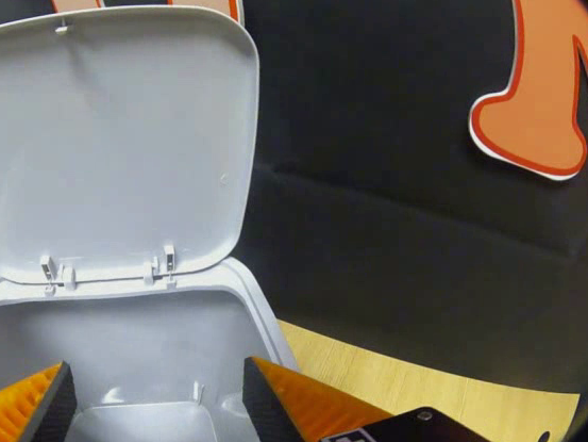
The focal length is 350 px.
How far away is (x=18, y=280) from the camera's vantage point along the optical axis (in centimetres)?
23.2

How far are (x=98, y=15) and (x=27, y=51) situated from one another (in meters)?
0.058

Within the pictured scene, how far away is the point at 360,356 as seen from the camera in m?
0.606

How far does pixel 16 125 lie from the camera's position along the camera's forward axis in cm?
17.7

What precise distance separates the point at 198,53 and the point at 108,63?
0.214ft

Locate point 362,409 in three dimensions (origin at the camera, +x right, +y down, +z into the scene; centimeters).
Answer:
(3.4, 7.7, 11.1)

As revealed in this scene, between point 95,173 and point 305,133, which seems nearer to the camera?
point 95,173

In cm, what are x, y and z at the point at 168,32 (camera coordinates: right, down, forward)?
(-7.2, -15.1, 19.4)

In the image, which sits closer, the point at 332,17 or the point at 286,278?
the point at 332,17

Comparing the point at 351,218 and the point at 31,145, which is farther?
the point at 351,218

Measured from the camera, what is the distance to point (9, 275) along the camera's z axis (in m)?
0.230

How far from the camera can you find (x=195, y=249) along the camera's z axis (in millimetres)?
312

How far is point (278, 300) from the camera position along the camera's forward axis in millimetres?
565

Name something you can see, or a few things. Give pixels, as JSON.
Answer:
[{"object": "table", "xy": [441, 386]}]

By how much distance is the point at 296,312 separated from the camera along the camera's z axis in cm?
56.7

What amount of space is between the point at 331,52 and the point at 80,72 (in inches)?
10.57

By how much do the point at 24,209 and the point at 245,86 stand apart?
21.7 cm

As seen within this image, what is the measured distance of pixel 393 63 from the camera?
1.078ft
